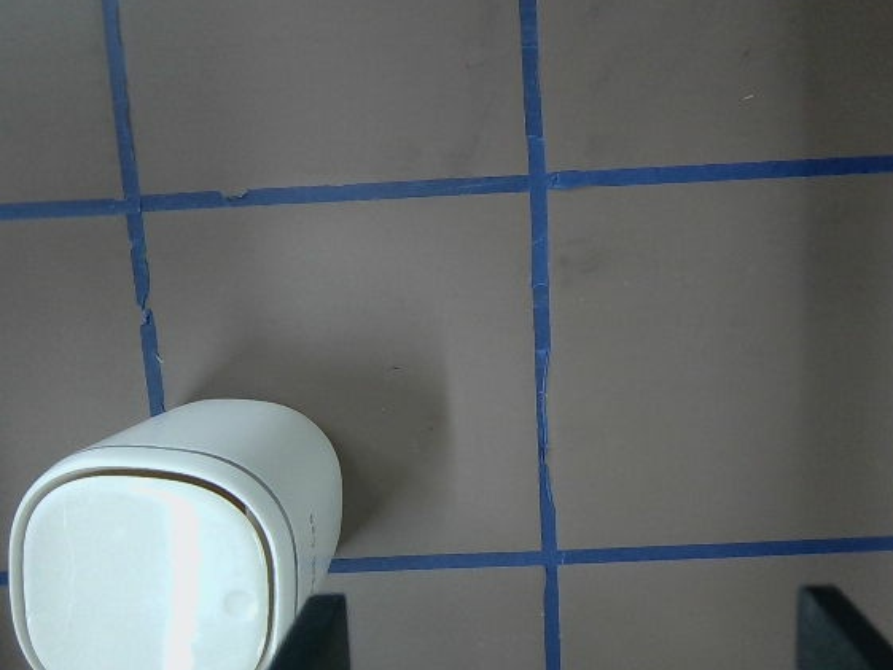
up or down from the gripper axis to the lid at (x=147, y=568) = down
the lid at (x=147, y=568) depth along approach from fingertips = 6.7 inches
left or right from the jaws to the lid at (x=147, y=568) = left
